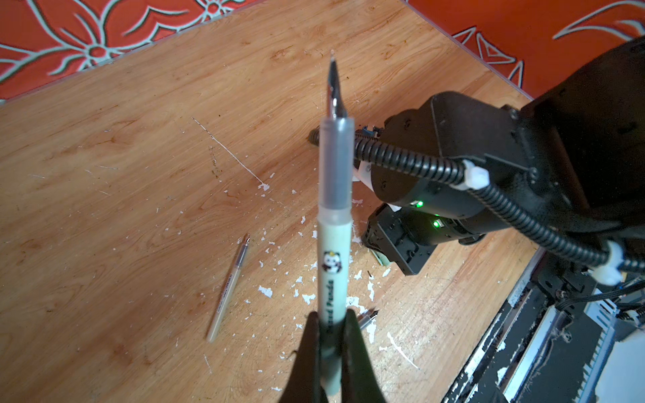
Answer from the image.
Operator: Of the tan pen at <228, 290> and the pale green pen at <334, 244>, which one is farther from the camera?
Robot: the tan pen
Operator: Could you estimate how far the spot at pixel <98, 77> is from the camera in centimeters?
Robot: 39.4 centimetres
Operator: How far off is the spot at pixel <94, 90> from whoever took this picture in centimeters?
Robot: 38.3 centimetres
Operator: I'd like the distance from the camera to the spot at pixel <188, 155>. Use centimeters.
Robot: 35.7 centimetres
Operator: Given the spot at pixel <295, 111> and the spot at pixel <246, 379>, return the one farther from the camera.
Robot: the spot at pixel <295, 111>
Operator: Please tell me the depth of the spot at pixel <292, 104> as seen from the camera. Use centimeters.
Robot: 41.5 centimetres
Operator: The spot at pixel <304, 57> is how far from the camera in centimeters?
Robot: 46.3 centimetres
